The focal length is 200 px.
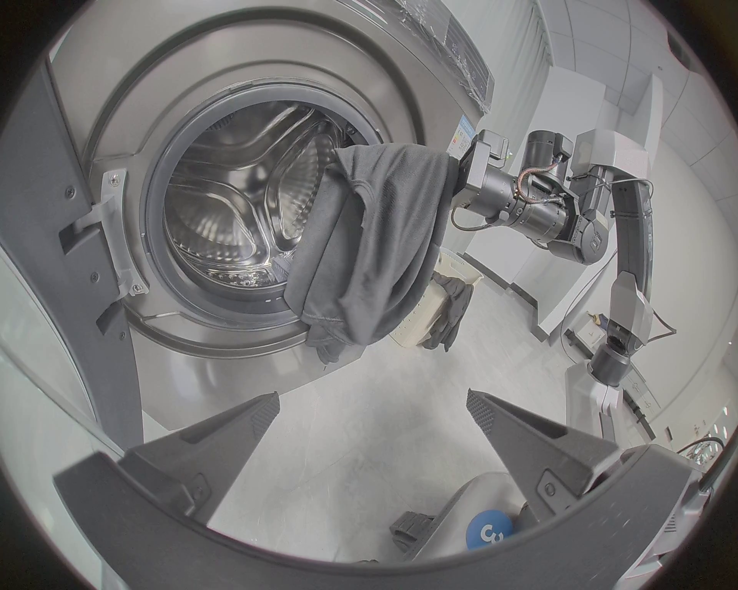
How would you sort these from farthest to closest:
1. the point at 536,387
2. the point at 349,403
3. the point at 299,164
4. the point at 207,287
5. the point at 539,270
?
the point at 539,270
the point at 536,387
the point at 349,403
the point at 299,164
the point at 207,287

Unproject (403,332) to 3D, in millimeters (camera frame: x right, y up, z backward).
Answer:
(136, -154, -774)

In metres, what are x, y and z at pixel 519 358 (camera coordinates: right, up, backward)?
(0.969, -0.423, -1.065)

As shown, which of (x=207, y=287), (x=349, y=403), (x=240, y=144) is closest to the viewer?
(x=207, y=287)

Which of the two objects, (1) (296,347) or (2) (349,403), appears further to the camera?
(2) (349,403)

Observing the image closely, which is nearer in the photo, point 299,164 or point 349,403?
point 299,164

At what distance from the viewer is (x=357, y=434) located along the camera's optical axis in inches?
18.80

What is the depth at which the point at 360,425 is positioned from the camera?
1.647ft

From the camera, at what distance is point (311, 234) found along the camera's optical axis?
9.36 inches

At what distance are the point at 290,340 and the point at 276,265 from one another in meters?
0.260

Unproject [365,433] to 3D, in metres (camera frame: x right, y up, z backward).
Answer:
(-0.009, -0.390, -0.487)

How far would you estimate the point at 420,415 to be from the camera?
1.915 ft

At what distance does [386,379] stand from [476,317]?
3.039 feet

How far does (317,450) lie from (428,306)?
1.795 ft

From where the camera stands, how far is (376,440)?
0.480m

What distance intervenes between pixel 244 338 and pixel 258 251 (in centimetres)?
31.8

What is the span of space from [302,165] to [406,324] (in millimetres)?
629

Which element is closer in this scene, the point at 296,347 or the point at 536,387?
the point at 296,347

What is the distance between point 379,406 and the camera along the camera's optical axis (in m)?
0.568

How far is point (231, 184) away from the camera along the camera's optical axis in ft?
1.159

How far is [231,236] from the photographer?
17.34 inches

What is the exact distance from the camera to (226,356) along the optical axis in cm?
27.5

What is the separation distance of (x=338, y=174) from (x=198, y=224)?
38.8 centimetres
